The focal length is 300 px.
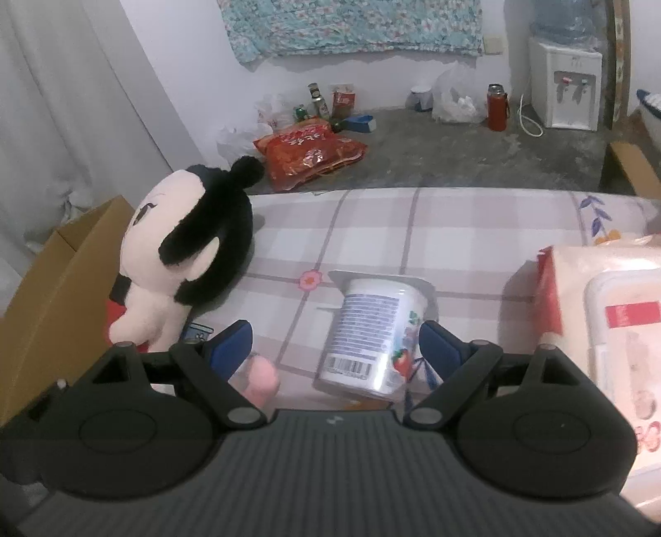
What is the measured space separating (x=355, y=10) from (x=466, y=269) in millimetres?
1532

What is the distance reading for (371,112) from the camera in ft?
5.404

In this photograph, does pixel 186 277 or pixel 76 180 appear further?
pixel 76 180

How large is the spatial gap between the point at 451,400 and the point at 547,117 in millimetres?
1562

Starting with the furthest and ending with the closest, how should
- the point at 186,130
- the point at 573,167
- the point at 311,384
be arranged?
the point at 186,130, the point at 573,167, the point at 311,384

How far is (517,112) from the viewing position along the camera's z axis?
126.7 cm

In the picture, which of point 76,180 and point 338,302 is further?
point 76,180

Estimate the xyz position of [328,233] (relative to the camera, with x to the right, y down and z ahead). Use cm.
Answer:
(-0.7, -1.7, 27.0)

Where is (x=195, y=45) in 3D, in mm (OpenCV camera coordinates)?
(-727, -1068, 1209)

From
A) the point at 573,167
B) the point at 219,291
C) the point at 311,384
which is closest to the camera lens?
the point at 311,384

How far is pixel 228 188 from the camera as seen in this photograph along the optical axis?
244 millimetres

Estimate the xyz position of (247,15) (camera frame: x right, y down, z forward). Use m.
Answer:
(-0.483, -1.292, 1.262)

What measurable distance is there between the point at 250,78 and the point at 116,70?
825mm

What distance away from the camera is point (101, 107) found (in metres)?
1.049

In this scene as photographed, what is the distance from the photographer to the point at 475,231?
0.224 m

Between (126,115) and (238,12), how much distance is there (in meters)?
0.819

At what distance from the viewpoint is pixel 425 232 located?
240mm

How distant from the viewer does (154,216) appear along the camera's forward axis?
8.45 inches

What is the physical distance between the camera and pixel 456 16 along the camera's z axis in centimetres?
104.0

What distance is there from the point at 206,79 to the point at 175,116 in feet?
0.970

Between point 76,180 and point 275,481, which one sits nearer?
point 275,481

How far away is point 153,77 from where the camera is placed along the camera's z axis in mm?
1058

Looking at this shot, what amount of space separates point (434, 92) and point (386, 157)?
19.96 inches
